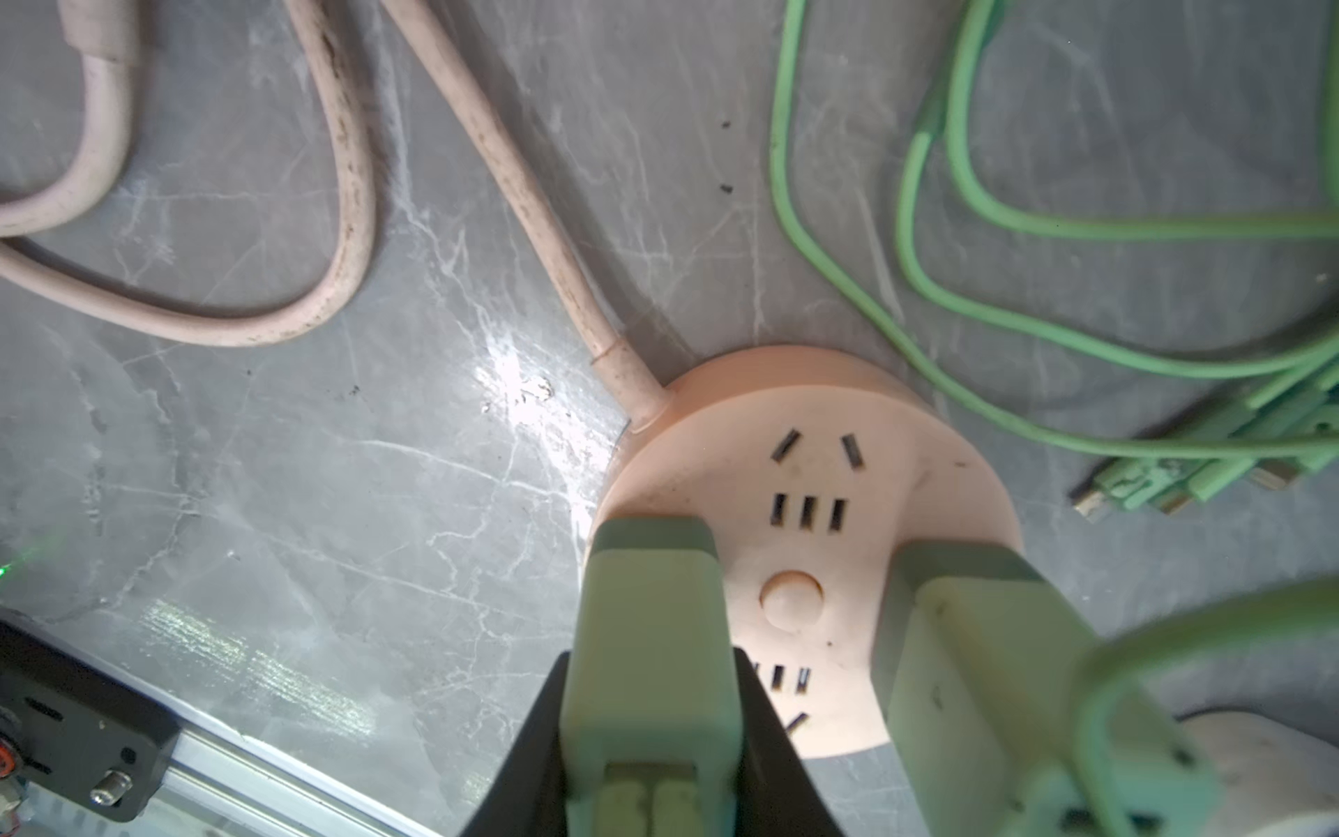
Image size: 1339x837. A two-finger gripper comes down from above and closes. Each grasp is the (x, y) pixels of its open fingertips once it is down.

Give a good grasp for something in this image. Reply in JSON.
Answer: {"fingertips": [[548, 406], [696, 296]]}

